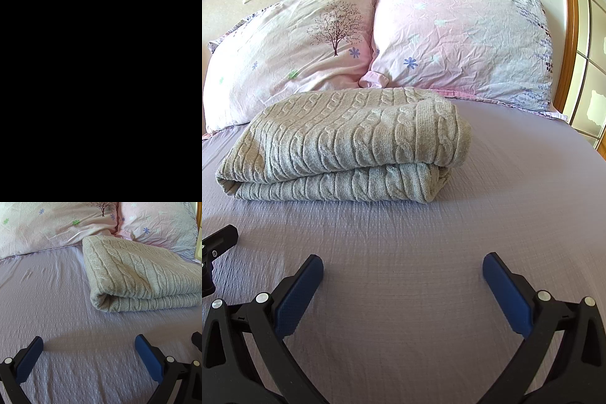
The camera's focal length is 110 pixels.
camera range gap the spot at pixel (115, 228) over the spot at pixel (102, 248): 7.1 inches
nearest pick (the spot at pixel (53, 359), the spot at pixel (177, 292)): the spot at pixel (53, 359)
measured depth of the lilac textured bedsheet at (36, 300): 5.7 inches
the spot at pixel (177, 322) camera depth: 5.3 inches
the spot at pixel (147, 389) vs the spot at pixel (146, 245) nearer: the spot at pixel (147, 389)
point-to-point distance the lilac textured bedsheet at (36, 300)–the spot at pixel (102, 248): 4.9 inches
